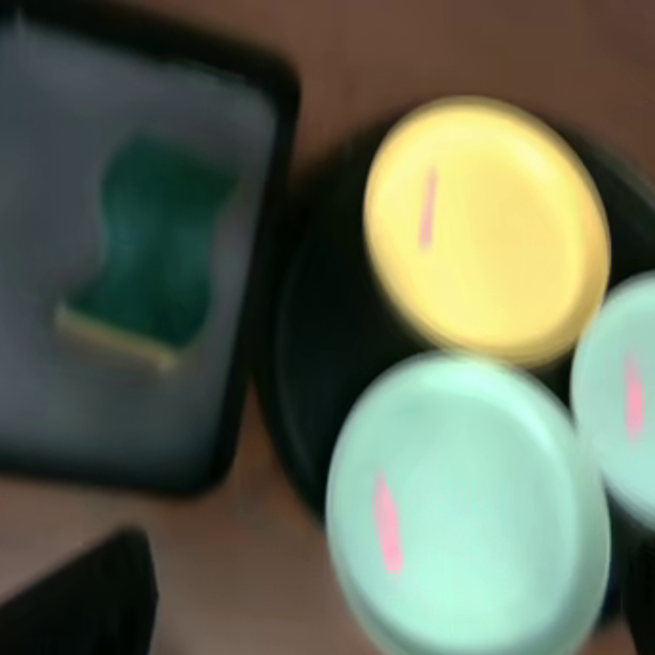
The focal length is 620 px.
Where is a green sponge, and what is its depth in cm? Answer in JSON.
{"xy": [139, 309], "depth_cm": 32.1}
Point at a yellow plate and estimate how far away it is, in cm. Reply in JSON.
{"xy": [486, 219], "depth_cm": 43.9}
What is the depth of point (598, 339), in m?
0.436
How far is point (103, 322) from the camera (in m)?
0.312
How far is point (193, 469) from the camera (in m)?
0.338
